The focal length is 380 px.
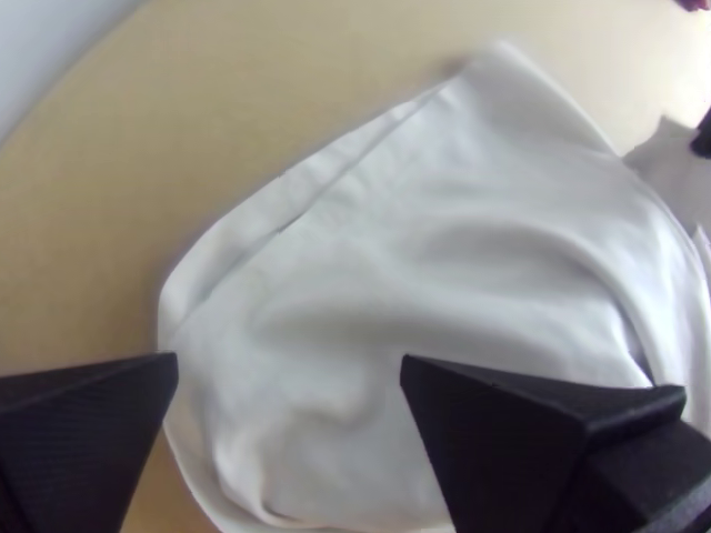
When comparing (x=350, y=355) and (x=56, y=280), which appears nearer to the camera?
(x=350, y=355)

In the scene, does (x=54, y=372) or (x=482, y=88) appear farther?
(x=482, y=88)

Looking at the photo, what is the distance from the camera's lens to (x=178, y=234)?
0.747ft

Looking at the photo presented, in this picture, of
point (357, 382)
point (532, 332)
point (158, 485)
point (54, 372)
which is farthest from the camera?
point (158, 485)

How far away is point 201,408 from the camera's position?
0.19m

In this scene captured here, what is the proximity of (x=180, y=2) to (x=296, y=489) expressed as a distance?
1.210ft

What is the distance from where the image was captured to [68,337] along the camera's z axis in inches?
8.71

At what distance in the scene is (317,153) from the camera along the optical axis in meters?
0.23

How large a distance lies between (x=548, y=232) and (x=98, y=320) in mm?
281

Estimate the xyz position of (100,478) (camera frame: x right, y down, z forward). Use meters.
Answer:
(-0.050, 0.044, 0.056)

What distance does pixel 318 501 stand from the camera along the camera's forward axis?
0.541 feet

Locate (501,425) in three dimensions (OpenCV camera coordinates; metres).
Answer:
(0.030, 0.030, 0.067)

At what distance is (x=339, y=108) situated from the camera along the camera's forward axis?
23.5 centimetres

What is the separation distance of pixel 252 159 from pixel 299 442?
171 mm

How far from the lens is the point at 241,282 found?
219 millimetres

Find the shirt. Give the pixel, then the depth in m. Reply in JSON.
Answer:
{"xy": [402, 260], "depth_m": 0.220}

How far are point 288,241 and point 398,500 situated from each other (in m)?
0.15

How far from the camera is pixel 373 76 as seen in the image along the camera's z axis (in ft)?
0.78
